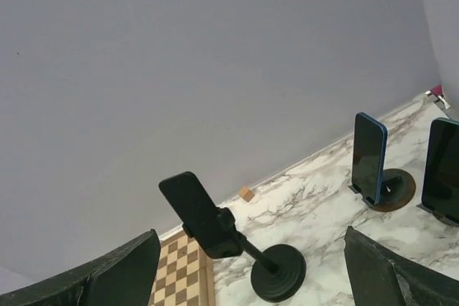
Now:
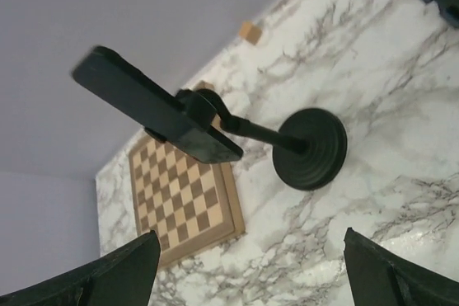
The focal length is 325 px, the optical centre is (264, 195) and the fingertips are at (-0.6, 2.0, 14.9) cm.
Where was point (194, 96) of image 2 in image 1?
[225, 210]
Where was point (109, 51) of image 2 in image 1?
[193, 175]
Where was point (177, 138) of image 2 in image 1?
[205, 234]
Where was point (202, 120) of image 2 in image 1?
[227, 222]
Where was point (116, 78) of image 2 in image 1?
[189, 189]
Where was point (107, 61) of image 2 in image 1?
[190, 179]
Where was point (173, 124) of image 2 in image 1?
[208, 222]
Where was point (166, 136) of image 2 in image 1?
[194, 232]
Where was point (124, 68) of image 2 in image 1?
[198, 185]
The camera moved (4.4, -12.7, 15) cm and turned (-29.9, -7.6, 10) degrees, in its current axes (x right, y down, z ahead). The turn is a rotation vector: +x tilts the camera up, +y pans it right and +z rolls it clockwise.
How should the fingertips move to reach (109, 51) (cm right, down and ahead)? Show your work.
Match in image 1: (193, 175)
Lens distortion: small
Without the rotation = (193, 175) rotated by (29.9, 7.6, -10) degrees = (210, -4)
Parallax in x = 210 - 109 = 101 px
Pixels from centre = 210 - 264 = -54 px
Depth = (focal length × move right - pixels from centre × move ahead) / parallax = (325 × 4.4 - (-54) × 15) / 101 = (1430 - (-810)) / 101 = 2240 / 101 = 22.2 cm
Right of the camera ≈ -10.8 cm
Down from the camera ≈ -10.0 cm
From the fingertips = (right, down, depth) - fingertips = (-10.8, -10.0, 22.2) - (-0.6, 2.0, 14.9) = (-10.2, -12.0, 7.3) cm
Would closing now pinch that exact spot? no
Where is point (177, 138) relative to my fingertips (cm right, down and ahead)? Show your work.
Match in image 1: (205, 234)
Lens distortion: small
Without the rotation = (205, 234) rotated by (29.9, 7.6, -10) degrees = (239, 65)
Parallax in y = 65 - 138 = -73 px
Pixels from centre = 65 - 195 = -130 px
Depth = (focal length × move down - pixels from centre × move ahead) / parallax = (325 × (-12.7) - (-130) × 15) / (-73) = (-4127.5 - (-1950)) / (-73) = -2177.5 / (-73) = 29.8 cm
Right of the camera = (x - centre x) × depth / focal length = (177 - 264) × 29.8 / 325 = -8.0 cm
Down from the camera = (y - centre y) × depth / focal length = (138 - 195) × 29.8 / 325 = -5.2 cm
From the fingertips = (right, down, depth) - fingertips = (-8.0, -5.2, 29.8) - (-0.6, 2.0, 14.9) = (-7.4, -7.2, 14.9) cm
Would closing now pinch that exact spot? no
